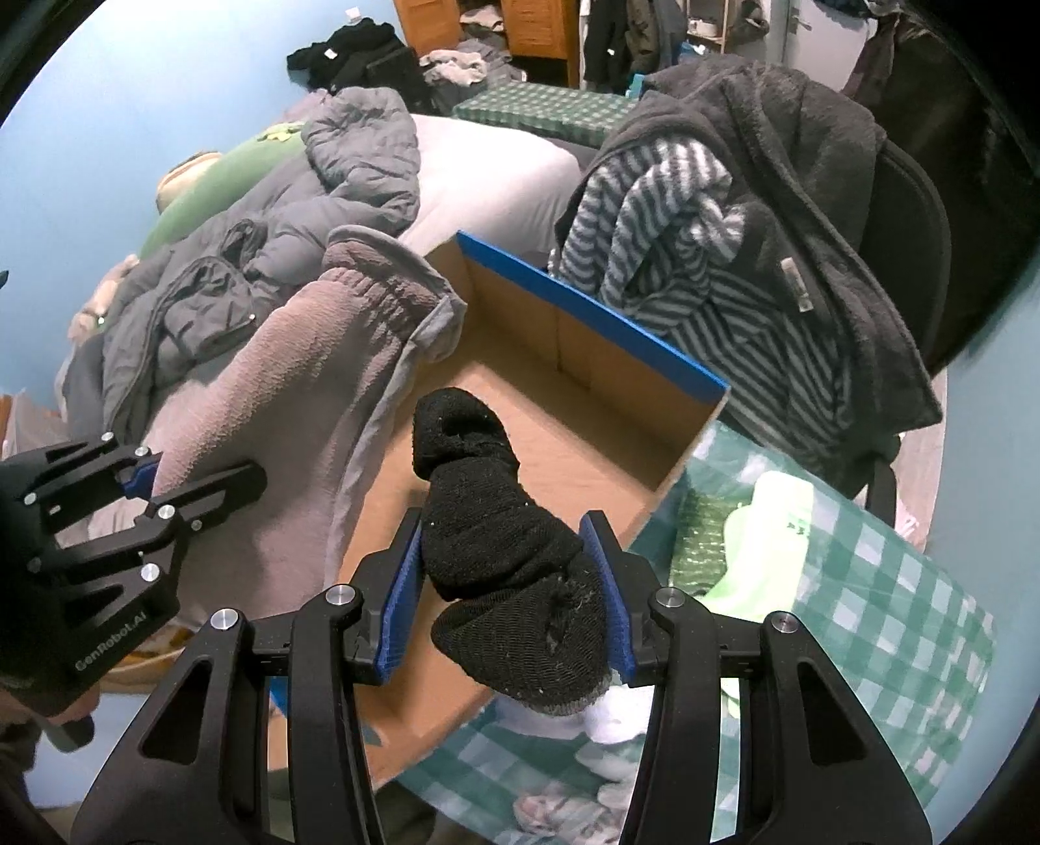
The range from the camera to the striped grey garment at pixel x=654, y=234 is 37.1 cm.
